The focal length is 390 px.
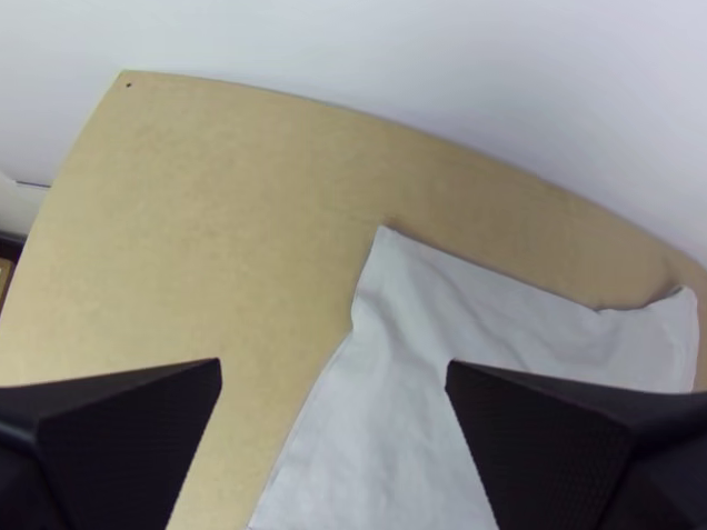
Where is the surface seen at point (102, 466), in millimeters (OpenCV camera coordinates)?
(-41, 34, 47)

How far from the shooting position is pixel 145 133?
1.119ft

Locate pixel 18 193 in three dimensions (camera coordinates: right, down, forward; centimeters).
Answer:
(-80.9, -17.9, 65.5)

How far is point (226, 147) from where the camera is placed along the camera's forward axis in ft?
1.187

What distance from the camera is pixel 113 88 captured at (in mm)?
352

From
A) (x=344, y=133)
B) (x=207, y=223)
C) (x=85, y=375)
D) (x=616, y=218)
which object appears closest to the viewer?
(x=85, y=375)

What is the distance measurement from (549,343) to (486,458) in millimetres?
357

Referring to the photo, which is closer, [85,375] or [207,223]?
[85,375]

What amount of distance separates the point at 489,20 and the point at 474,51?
0.044 metres

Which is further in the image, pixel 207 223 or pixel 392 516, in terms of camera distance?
pixel 207 223

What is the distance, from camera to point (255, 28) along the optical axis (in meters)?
0.332

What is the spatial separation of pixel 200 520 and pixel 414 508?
0.583 ft

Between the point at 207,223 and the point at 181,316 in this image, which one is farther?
the point at 207,223

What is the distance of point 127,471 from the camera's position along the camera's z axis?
0.054 meters

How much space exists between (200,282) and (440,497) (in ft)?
0.926

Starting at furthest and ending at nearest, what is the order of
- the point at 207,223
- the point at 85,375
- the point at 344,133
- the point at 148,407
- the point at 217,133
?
the point at 344,133 → the point at 217,133 → the point at 207,223 → the point at 85,375 → the point at 148,407

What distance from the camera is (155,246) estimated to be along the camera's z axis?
30.4 centimetres

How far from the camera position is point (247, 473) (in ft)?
0.847

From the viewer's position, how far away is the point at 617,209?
0.548 m

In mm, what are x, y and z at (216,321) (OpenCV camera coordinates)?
(-111, 46, 297)

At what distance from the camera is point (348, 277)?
34.6 cm

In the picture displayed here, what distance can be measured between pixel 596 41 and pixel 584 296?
308 mm

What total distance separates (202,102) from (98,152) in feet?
0.419
